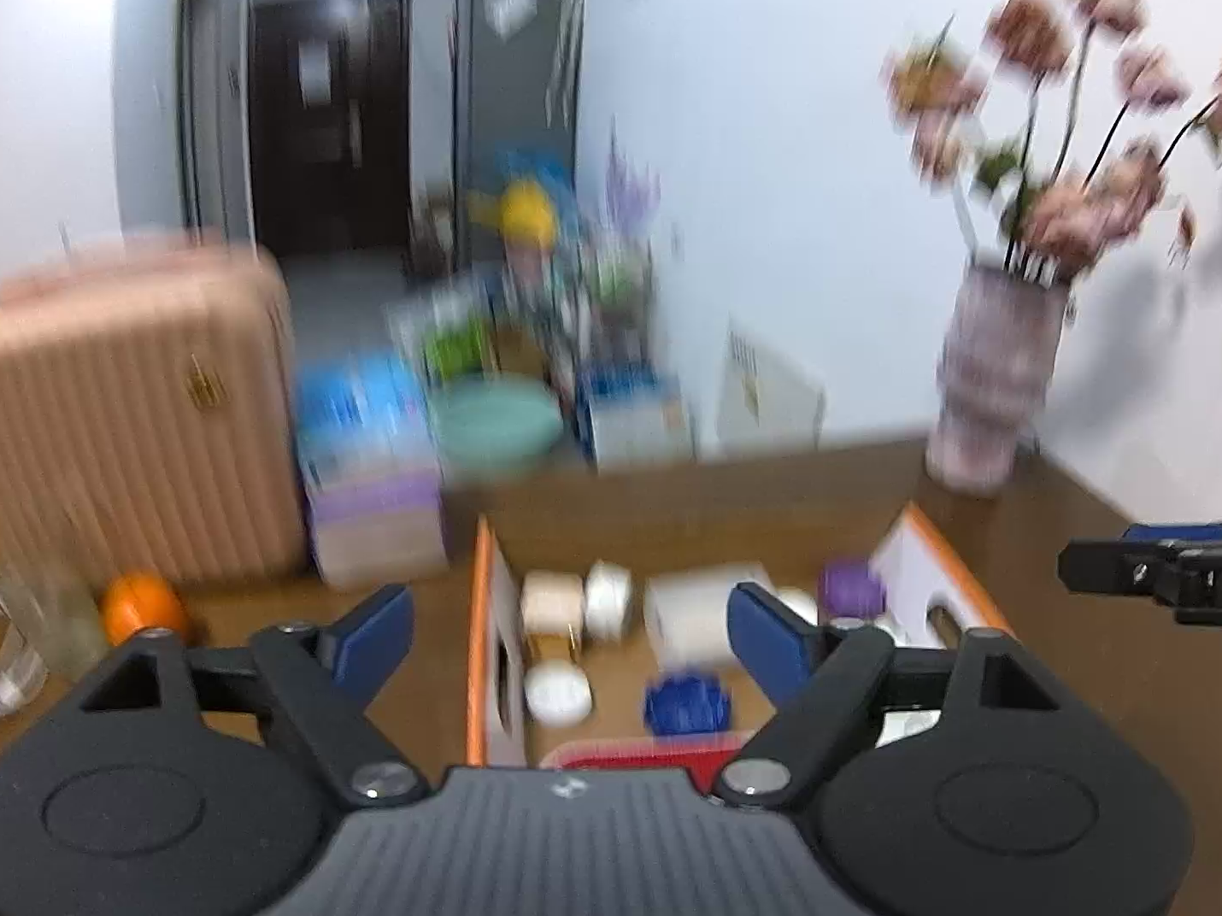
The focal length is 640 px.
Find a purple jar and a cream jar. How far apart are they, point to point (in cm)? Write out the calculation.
Purple jar: at (853, 587), depth ≈ 44.4 cm
Cream jar: at (552, 600), depth ≈ 41.4 cm
Difference in the image plane ≈ 22.6 cm
Depth difference = 44.4 − 41.4 = 3.0 cm
Distance = √(difference in the image plane² + depth difference²) = √(22.6² + 3.0²) = 22.8 cm
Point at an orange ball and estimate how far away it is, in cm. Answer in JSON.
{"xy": [143, 607], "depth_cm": 35.3}
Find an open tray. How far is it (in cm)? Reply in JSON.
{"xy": [479, 637], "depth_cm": 33.4}
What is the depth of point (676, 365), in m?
1.920
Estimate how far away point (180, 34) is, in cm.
237.4
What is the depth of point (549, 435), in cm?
197.7
